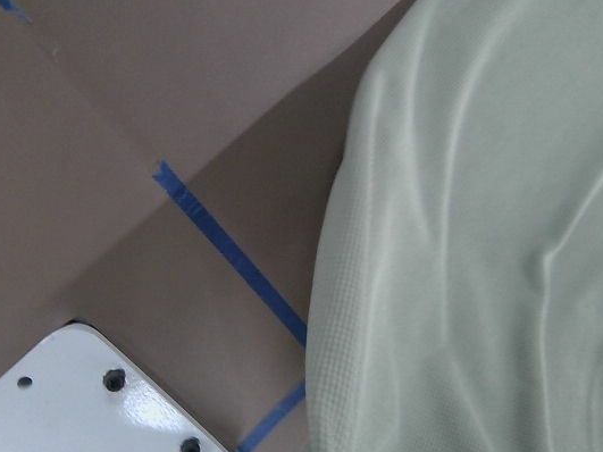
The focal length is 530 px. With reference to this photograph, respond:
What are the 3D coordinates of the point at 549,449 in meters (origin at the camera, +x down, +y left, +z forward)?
(0.139, -0.154, 0.329)

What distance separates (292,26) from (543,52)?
0.152 metres

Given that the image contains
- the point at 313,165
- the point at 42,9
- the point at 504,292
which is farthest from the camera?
the point at 504,292

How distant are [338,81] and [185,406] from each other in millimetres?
205

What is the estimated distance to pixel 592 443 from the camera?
354mm

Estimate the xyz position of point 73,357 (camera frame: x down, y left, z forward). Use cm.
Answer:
(6.8, 11.9, 26.8)

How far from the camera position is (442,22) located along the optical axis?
1.010ft

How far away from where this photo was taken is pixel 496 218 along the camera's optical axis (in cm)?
32.4

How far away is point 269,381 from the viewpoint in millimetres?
311

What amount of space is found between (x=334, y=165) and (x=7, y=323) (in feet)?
0.636

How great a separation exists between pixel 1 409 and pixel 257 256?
6.06 inches

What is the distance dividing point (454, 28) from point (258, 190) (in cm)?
14.4

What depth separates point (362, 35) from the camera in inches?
12.29

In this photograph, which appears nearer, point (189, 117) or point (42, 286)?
point (42, 286)

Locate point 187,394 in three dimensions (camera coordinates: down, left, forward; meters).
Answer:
(0.096, 0.065, 0.295)

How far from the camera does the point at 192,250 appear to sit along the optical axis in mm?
288

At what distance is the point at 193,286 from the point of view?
0.951ft

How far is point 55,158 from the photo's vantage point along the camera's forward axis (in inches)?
10.24

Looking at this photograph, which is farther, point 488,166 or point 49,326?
point 488,166

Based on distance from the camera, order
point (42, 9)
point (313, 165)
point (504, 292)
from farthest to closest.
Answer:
point (504, 292)
point (313, 165)
point (42, 9)

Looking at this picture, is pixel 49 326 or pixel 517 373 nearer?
pixel 49 326

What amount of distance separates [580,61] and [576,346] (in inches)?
7.15

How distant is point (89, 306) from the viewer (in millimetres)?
272
